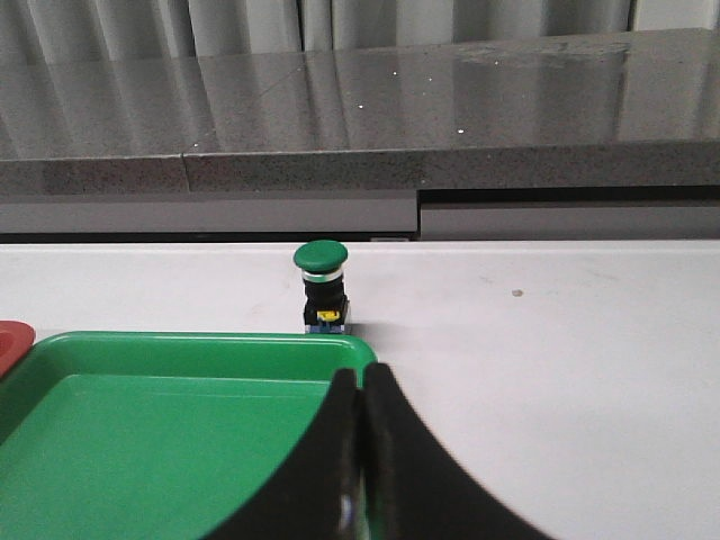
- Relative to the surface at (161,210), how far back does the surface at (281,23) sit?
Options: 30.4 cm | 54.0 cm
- 54.0 cm
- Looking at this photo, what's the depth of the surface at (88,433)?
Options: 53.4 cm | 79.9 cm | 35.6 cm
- 35.6 cm
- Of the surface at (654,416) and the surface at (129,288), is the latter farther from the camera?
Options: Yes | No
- Yes
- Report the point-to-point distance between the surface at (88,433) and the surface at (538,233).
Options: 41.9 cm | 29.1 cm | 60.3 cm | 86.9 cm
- 41.9 cm
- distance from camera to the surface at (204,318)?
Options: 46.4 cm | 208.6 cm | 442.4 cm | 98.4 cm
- 46.4 cm
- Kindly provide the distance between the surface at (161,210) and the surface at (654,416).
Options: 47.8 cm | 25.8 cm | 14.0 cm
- 47.8 cm
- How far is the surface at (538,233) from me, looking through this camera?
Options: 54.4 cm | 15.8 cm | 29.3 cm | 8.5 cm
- 54.4 cm
